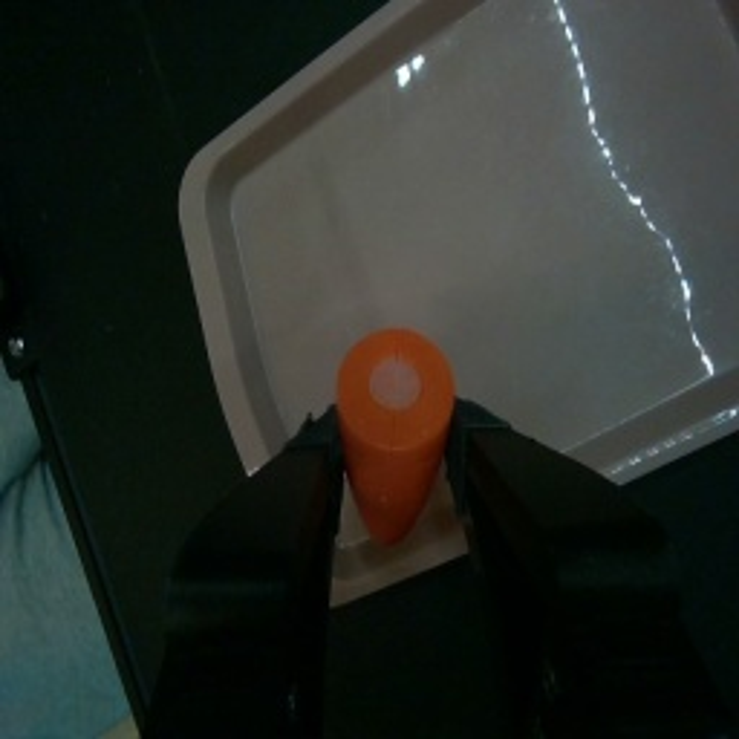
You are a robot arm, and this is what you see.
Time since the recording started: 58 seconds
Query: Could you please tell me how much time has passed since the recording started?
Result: 58 seconds have passed since the recording started.
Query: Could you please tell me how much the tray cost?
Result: Sorry, the photo can't show that.
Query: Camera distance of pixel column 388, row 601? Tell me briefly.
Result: 170 millimeters, roughly.
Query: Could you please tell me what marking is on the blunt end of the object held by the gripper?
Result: There is a pale, roughly round spot on its blunt end.
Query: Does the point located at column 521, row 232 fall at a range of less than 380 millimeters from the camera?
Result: yes
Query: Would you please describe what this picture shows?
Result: A dark gripper holds an orange, tapered object over the edge of a shiny, greyish tray on a dark surface, with some light blue fabric visible at the lower left.
